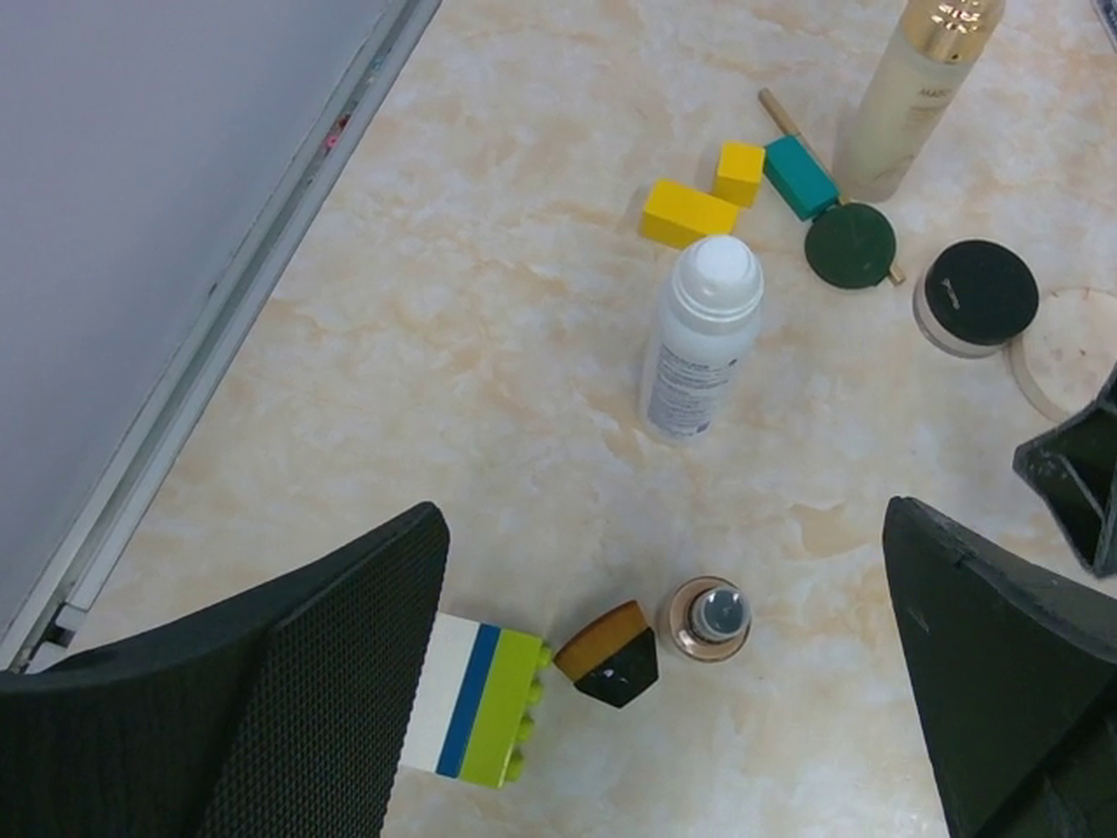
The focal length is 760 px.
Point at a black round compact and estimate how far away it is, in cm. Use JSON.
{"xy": [978, 288], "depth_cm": 41.6}
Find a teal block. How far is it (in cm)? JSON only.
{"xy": [793, 173], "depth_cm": 44.8}
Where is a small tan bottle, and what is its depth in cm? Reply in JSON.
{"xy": [877, 140], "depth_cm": 41.2}
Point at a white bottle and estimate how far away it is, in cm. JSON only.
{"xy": [705, 330], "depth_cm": 27.6}
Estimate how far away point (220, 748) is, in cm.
7.3
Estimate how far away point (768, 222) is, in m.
0.451
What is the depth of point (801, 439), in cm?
40.9
